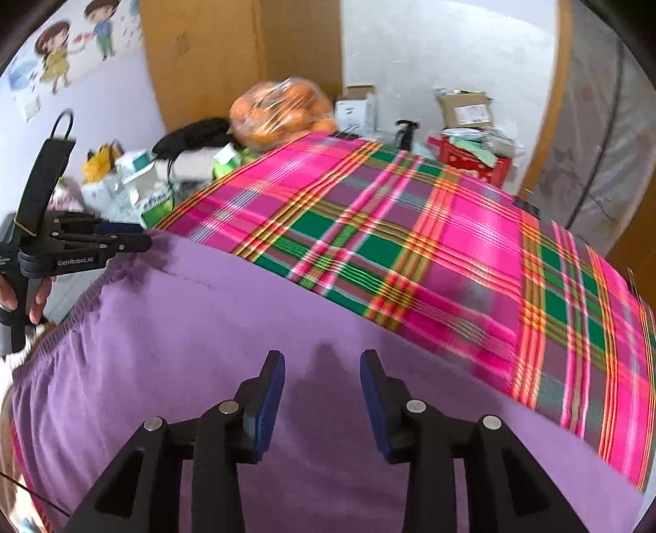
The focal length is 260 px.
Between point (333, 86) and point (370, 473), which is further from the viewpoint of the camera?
point (333, 86)

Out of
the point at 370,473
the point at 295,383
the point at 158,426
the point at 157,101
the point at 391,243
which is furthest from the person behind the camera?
the point at 157,101

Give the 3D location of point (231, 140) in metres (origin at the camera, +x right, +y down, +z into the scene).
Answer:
(-0.265, -0.361, 0.631)

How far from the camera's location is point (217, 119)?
62.9 centimetres

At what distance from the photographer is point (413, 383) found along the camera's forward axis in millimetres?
146

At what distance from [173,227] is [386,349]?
276mm

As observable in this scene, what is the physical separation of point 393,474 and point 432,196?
0.969 feet

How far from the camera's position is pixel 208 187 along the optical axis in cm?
33.3

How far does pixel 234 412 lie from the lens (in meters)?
0.069

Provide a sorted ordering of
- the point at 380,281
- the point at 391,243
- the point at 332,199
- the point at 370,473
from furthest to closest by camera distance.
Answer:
the point at 332,199
the point at 391,243
the point at 380,281
the point at 370,473

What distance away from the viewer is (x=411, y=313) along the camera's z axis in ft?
0.621

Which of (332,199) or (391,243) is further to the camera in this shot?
(332,199)

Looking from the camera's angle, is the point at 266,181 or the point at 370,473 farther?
the point at 266,181

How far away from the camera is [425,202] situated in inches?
11.41

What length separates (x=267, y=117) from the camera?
568 mm

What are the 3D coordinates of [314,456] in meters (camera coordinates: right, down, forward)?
(-0.007, 0.111, 0.122)

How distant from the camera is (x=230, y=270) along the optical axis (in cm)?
21.7

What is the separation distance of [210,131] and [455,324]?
0.735 meters

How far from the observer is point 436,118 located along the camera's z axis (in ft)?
3.191

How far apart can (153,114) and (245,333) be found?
151.2cm

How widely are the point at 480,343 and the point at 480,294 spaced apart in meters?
0.049

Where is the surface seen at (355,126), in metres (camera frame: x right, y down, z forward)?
(0.129, -0.657, 1.078)

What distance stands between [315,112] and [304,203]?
44.9 centimetres
